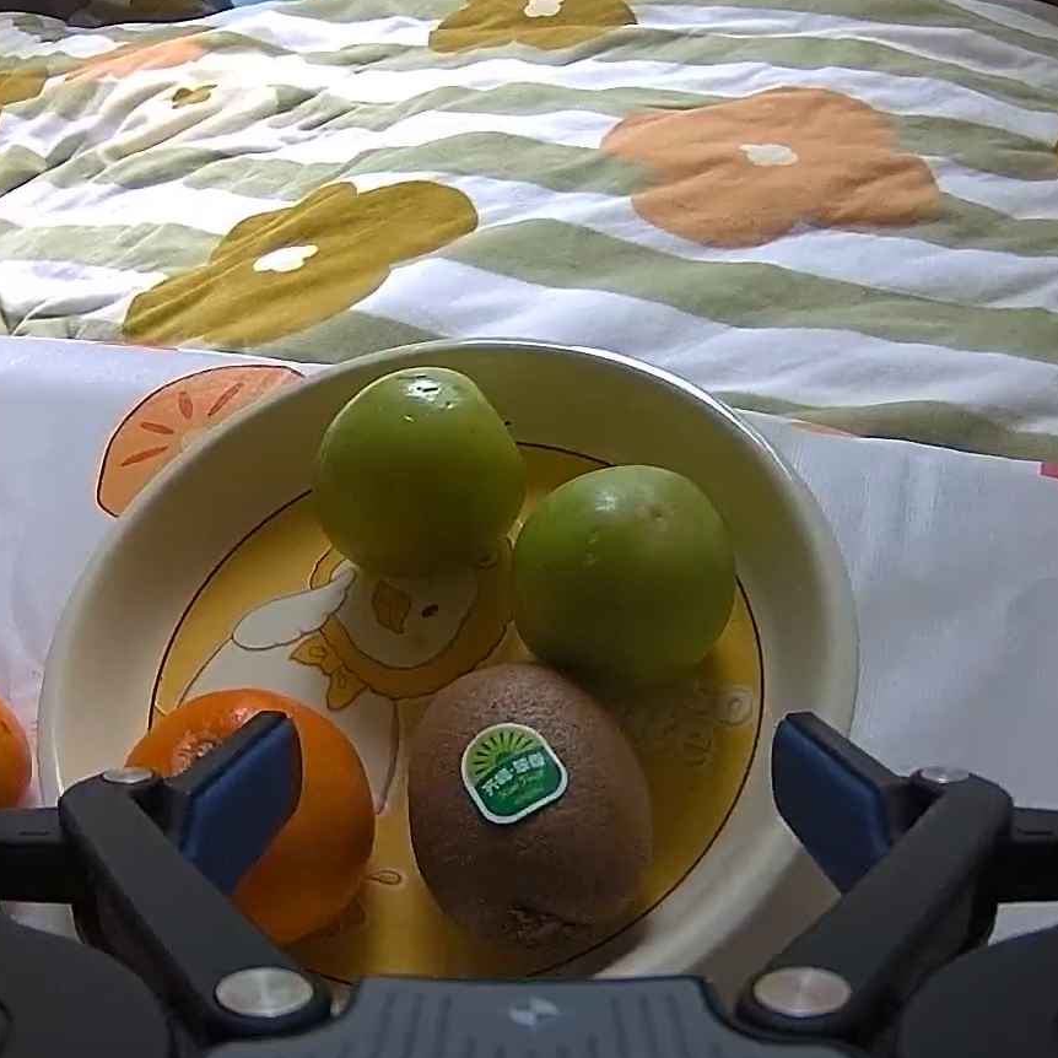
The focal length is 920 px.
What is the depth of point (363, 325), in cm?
61.3
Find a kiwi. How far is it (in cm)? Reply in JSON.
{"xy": [533, 807], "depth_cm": 16.5}
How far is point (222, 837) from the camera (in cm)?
10.4
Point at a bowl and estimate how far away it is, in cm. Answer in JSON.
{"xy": [813, 543], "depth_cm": 20.5}
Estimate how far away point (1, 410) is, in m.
0.352
